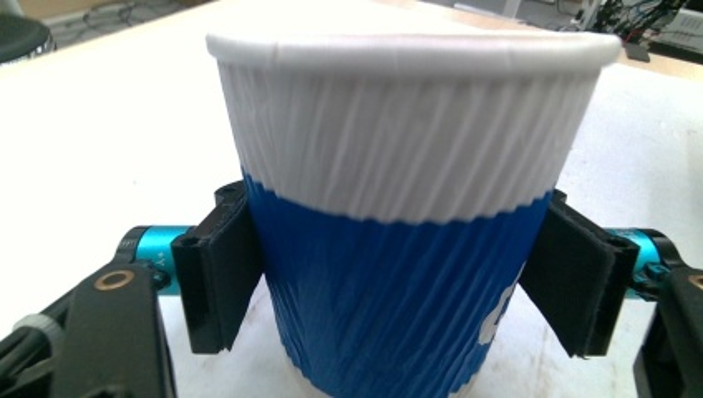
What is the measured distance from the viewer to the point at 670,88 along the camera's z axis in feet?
0.950

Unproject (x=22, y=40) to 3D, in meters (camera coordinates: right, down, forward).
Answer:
(-0.695, -0.333, 0.755)

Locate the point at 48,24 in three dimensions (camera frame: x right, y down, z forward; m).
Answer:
(-1.578, -0.909, 1.863)

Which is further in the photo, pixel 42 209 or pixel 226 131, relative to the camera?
pixel 226 131

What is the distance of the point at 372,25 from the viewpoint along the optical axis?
344 mm

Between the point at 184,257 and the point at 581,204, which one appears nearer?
the point at 184,257

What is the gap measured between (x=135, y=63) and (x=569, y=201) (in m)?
0.298

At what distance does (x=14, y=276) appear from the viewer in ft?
0.442

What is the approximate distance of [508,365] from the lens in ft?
0.400

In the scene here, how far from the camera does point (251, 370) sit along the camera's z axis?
0.380 ft

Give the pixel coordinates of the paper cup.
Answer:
[398,241]

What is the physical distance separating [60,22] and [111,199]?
8.006 feet

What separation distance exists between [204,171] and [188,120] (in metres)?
0.051

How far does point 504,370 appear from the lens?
121mm

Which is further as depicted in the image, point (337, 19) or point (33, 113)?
point (337, 19)

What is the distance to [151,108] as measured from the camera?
0.723 feet

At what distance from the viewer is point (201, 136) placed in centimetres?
20.4

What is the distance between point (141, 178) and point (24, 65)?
0.545ft
